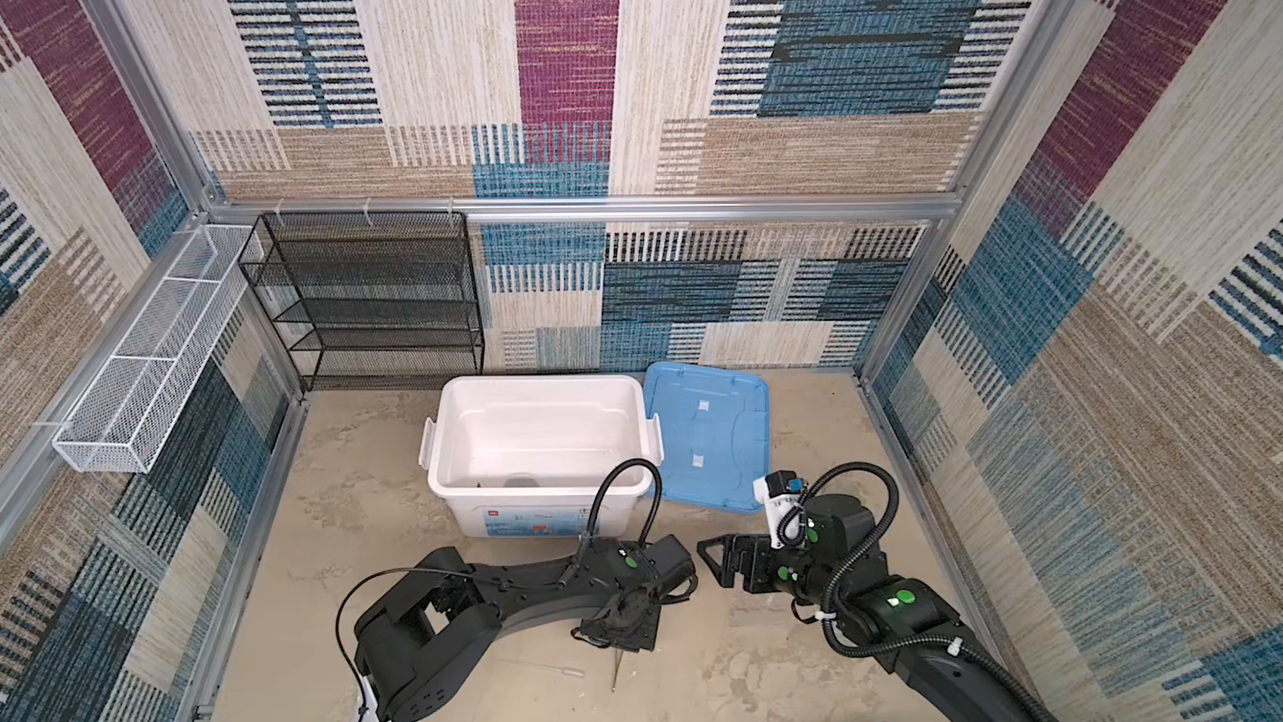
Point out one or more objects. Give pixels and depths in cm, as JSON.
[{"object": "white wire mesh basket", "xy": [125, 421], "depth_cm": 71.5}, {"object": "black wire shelf rack", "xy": [351, 296], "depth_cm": 112.2}]
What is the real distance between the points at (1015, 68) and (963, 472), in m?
0.600
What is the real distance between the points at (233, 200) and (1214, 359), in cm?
126.9
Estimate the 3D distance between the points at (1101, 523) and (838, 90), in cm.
67.4
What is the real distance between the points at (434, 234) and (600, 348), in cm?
40.0
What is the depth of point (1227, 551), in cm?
59.7
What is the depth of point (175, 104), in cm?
84.9
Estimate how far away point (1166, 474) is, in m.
0.658
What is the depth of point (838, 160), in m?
0.944
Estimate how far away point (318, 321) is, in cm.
113.1
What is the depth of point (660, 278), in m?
1.113
